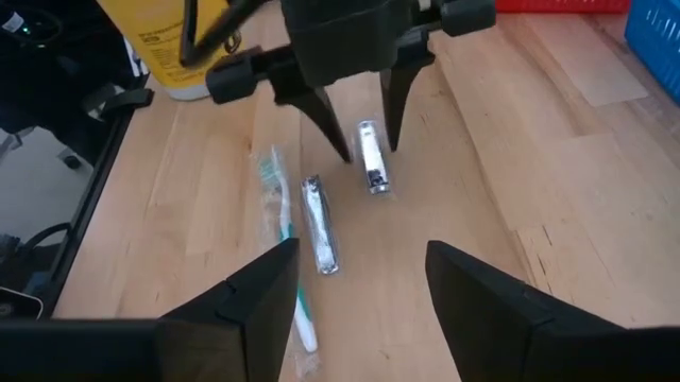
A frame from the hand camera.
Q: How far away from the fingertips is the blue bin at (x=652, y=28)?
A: Approximately 29.6 cm
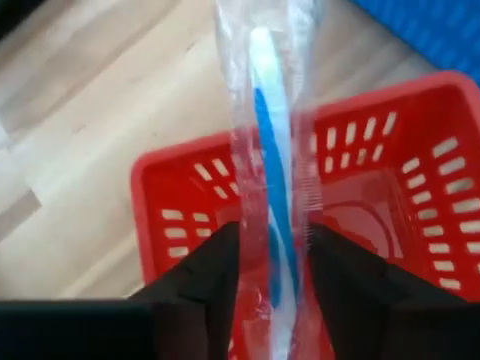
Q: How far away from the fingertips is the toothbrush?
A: Approximately 5.1 cm
